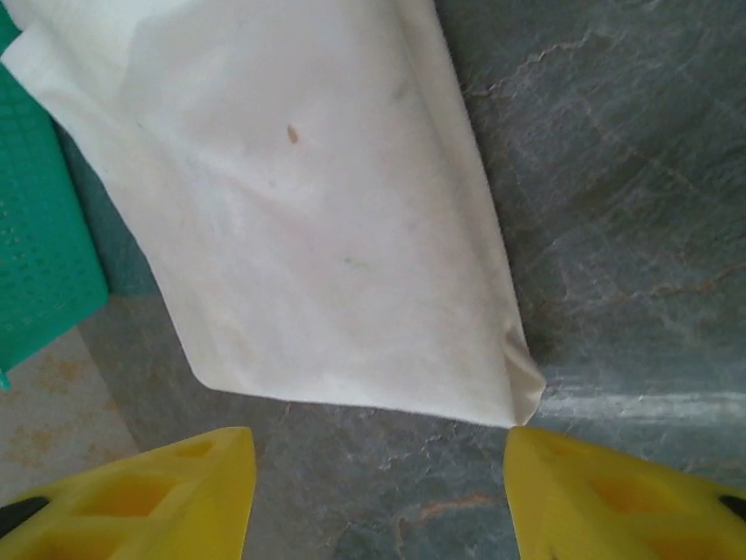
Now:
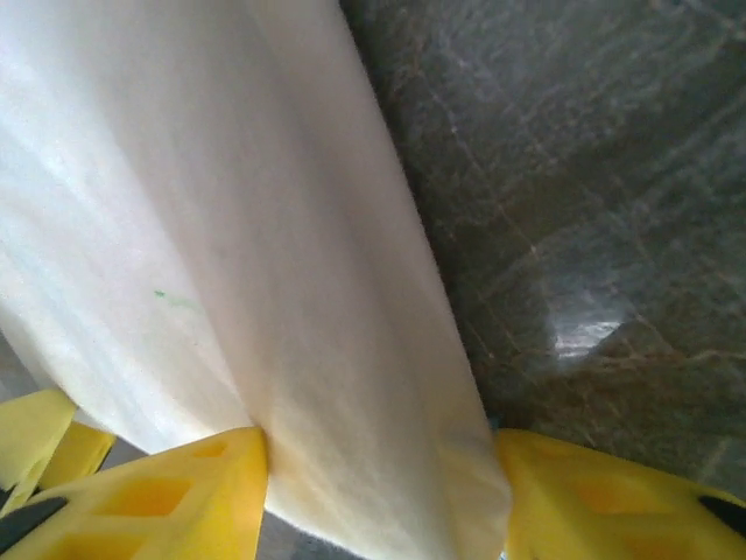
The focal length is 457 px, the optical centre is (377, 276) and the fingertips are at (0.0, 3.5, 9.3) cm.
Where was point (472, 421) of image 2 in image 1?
[519, 337]
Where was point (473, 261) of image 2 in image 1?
[525, 249]
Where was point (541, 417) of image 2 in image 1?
[557, 341]
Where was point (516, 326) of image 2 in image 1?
[545, 284]
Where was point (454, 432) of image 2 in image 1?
[511, 339]
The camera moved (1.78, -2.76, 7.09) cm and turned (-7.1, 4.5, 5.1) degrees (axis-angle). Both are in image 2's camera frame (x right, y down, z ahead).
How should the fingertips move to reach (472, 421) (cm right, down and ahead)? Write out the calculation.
Same point in image 1: (519, 337)
Lens distortion: small
With the camera's turn undone = (519, 337) rotated by (7.1, -4.5, -5.1) degrees = (482, 268)
Disparity in y = 268 - 421 = -153 px
Pixels from centre = 268 - 276 = -8 px
Depth = (focal length * move down - pixels from centre * move ahead) / disparity = (457 * (-2.76) - (-8) * 7.09) / (-153) = (-1261.32 - (-56.72)) / (-153) = -1204.6 / (-153) = 7.9 cm
Right of the camera = (x - centre x) * depth / focal length = (472 - 377) * 7.9 / 457 = 1.6 cm
Down from the camera = (y - centre y) * depth / focal length = (421 - 276) * 7.9 / 457 = 2.5 cm
Offset = (right, down, depth) - fingertips = (1.6, 2.5, 7.9) - (0.0, 3.5, 9.3) = (1.6, -1.0, -1.4) cm
Is that point where the fingertips would close? maybe
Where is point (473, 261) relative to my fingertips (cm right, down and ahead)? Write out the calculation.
Same point in image 1: (525, 249)
Lens distortion: small
With the camera's turn undone = (525, 249) rotated by (7.1, -4.5, -5.1) degrees = (483, 181)
Disparity in y = 181 - 261 = -80 px
Pixels from centre = 181 - 276 = -95 px
Depth = (focal length * move down - pixels from centre * move ahead) / disparity = (457 * (-2.76) - (-95) * 7.09) / (-80) = (-1261.32 - (-673.55)) / (-80) = -587.77 / (-80) = 7.3 cm
Right of the camera = (x - centre x) * depth / focal length = (473 - 377) * 7.3 / 457 = 1.5 cm
Down from the camera = (y - centre y) * depth / focal length = (261 - 276) * 7.3 / 457 = -0.2 cm
Offset = (right, down, depth) - fingertips = (1.5, -0.2, 7.3) - (0.0, 3.5, 9.3) = (1.5, -3.7, -2.0) cm
Is that point where the fingertips would close? no
